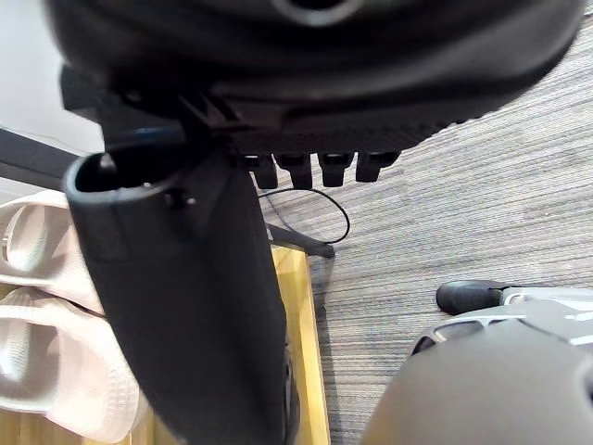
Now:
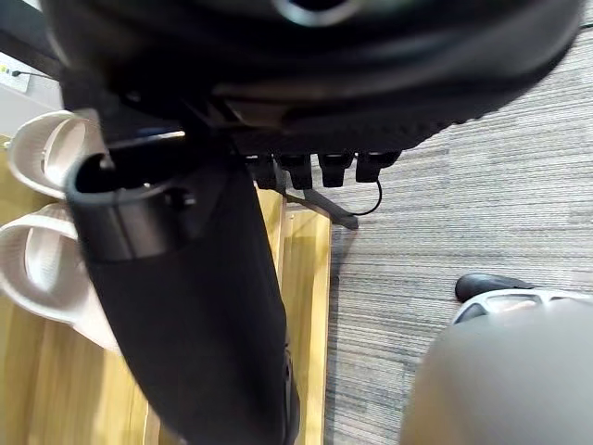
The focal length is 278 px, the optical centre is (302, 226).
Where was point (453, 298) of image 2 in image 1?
[437, 310]
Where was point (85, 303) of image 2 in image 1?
[56, 389]
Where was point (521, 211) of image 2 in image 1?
[480, 216]
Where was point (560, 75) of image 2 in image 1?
hidden
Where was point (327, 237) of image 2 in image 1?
[305, 271]
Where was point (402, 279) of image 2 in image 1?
[385, 299]
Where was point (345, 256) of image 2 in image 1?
[327, 285]
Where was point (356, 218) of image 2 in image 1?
[331, 246]
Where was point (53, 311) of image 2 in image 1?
[24, 403]
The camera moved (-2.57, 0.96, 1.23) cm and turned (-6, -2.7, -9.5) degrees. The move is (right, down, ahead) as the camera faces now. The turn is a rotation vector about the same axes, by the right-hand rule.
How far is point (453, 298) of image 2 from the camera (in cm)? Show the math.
Match in image 1: (437, 310)
Lens distortion: small
Corrected for the turn = (437, 310) rotated by (6, 2.7, 9.5) degrees = (436, 303)
Parallax in x = 436 - 453 = -17 px
Pixels from centre = 436 - 302 = 134 px
Depth = (focal length * move right - pixels from centre * move ahead) / parallax = (278 * (-2.57) - 134 * 1.23) / (-17) = (-714.46 - 164.82) / (-17) = -879.28 / (-17) = 51.7 cm
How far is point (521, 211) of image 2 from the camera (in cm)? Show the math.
Match in image 1: (480, 216)
Lens distortion: small
Corrected for the turn = (480, 216) rotated by (6, 2.7, 9.5) degrees = (501, 218)
Parallax in x = 501 - 521 = -20 px
Pixels from centre = 501 - 302 = 199 px
Depth = (focal length * move right - pixels from centre * move ahead) / parallax = (278 * (-2.57) - 199 * 1.23) / (-20) = (-714.46 - 244.77) / (-20) = -959.23 / (-20) = 48.0 cm
